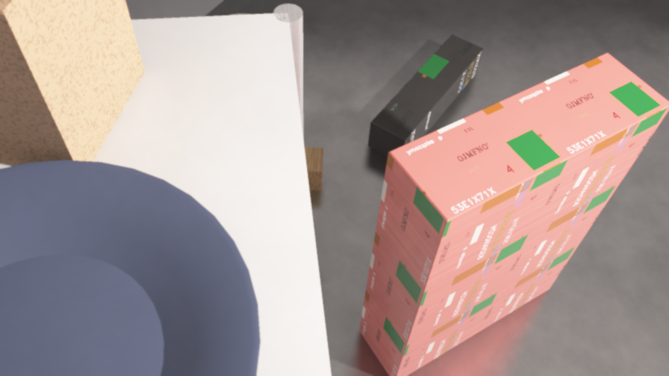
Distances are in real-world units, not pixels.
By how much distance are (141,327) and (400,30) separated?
0.68m

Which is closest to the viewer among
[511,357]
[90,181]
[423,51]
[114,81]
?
[90,181]

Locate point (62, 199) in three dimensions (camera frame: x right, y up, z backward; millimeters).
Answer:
(-112, -5, -255)

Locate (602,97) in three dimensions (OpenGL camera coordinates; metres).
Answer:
(0.175, 0.059, -0.407)

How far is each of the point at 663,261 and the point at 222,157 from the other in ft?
1.74

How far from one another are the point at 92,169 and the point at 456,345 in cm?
40.9

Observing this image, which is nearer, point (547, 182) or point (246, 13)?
point (547, 182)

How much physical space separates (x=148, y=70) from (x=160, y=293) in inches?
5.29

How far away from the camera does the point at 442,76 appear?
73.1 centimetres

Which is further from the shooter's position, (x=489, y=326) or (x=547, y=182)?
(x=489, y=326)

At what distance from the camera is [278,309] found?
0.24 meters

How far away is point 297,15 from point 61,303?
0.20m

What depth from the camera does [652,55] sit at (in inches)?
32.70

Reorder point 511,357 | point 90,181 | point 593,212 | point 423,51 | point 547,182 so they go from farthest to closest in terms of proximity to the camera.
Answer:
point 423,51, point 511,357, point 593,212, point 547,182, point 90,181

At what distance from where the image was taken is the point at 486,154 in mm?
373

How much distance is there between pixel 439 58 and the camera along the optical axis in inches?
29.50

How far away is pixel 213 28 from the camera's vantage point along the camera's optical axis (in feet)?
1.13

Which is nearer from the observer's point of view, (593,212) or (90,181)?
(90,181)

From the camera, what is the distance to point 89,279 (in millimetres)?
244

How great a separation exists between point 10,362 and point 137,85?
14.8 centimetres

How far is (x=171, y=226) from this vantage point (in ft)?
0.81

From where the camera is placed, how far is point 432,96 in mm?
710

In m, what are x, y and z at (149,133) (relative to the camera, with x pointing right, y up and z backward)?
(-0.088, 0.026, -0.296)
